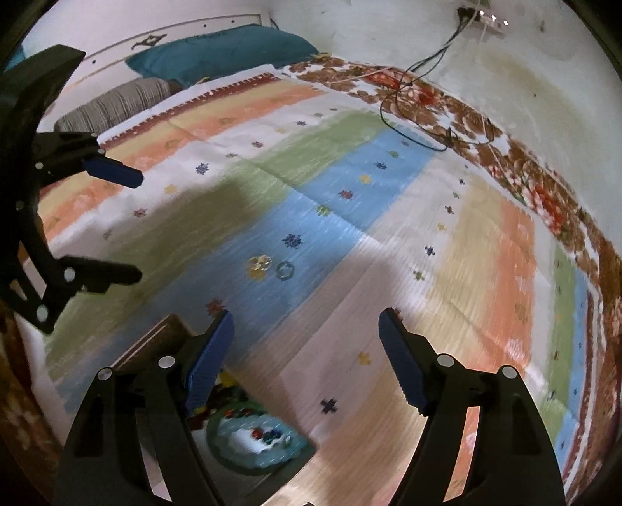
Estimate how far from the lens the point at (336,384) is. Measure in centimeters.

19.2cm

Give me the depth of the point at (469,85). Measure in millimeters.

511mm

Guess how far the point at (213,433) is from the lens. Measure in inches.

5.8in

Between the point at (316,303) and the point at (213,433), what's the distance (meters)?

0.161m

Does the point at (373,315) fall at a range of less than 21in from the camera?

Yes

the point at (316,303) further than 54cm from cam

No

